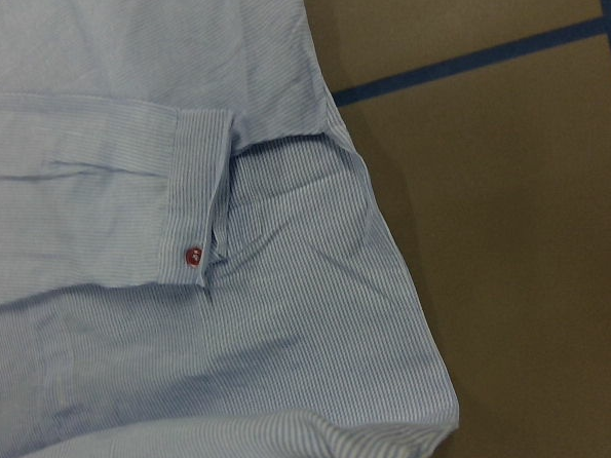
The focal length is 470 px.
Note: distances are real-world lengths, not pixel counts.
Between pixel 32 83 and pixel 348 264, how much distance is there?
27.4cm

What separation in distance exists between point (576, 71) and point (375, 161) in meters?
0.13

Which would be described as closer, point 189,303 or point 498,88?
point 498,88

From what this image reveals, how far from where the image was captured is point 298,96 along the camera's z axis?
30.7 centimetres

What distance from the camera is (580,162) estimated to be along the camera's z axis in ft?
0.91

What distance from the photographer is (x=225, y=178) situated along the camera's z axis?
0.32 meters

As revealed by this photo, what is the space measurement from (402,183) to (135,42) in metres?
0.21

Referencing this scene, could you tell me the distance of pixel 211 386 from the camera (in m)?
0.33

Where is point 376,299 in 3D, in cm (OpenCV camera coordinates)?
(4.5, 4.5, 30.2)

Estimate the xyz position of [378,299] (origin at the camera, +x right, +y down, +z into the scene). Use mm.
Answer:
(46, 45, 301)

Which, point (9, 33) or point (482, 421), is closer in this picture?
point (482, 421)

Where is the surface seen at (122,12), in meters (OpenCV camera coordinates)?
(-0.130, -0.154, 0.341)

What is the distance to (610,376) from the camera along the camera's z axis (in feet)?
0.90

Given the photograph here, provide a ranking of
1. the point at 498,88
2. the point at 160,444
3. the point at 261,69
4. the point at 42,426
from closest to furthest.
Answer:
the point at 160,444 < the point at 498,88 < the point at 261,69 < the point at 42,426

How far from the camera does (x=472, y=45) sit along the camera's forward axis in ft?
0.95

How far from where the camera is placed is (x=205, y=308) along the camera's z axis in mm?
326

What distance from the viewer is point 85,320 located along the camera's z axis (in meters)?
0.35

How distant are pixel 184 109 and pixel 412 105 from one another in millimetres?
154

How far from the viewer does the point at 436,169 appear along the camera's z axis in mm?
296

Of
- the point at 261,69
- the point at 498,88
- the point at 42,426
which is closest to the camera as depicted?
the point at 498,88

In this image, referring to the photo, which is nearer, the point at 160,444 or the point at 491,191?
the point at 160,444

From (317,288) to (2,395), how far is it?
265 millimetres

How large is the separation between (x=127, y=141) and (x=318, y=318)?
0.18 m
